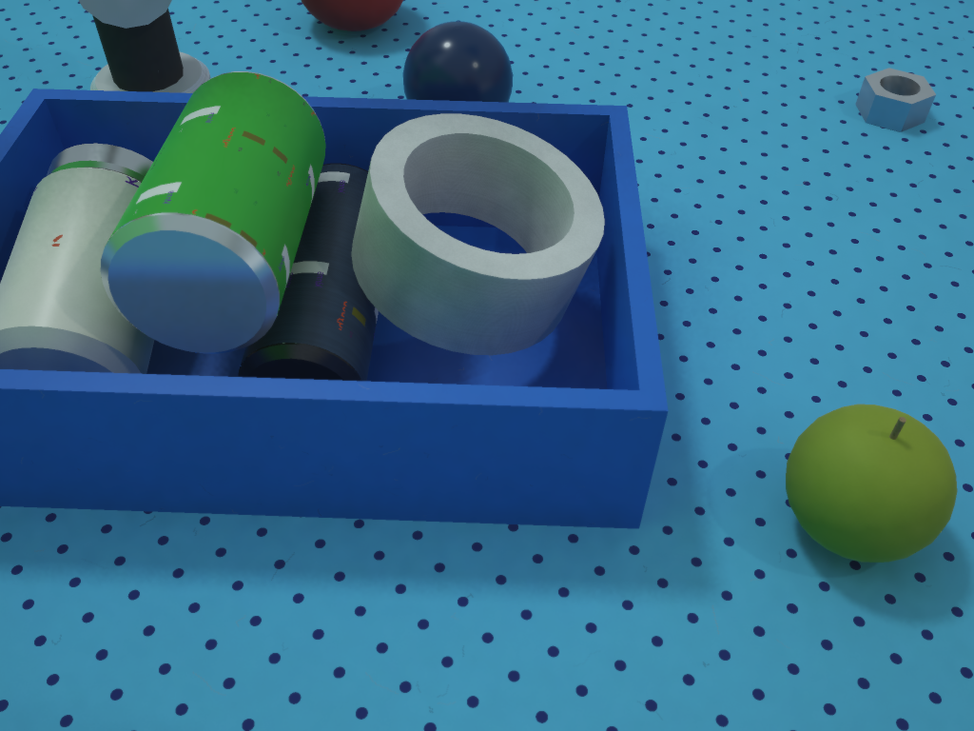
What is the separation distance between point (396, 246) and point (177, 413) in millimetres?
106

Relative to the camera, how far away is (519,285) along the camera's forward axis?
1.178ft

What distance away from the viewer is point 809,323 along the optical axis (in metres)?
0.455

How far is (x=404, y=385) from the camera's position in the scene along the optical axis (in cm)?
32.2

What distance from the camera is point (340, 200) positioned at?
1.404 feet

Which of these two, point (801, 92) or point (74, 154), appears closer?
point (74, 154)

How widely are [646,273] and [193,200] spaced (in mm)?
176

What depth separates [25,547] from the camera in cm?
36.1

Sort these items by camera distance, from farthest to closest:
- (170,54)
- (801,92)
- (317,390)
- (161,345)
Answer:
(801,92) > (170,54) > (161,345) > (317,390)

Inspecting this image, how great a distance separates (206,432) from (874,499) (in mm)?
244

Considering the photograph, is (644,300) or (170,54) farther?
(170,54)

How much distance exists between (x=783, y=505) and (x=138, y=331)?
0.281 m

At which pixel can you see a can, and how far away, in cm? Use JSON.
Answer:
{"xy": [218, 217], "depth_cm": 32.2}

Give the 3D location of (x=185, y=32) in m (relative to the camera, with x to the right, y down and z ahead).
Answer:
(-0.218, -0.241, 0.653)

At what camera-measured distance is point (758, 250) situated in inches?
19.41

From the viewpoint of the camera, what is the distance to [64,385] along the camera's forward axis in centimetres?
32.0

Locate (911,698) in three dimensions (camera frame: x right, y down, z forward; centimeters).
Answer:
(15.2, 11.9, 32.3)

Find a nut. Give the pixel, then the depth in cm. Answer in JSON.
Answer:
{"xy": [895, 99], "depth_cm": 56.3}

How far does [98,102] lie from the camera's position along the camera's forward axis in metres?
0.450
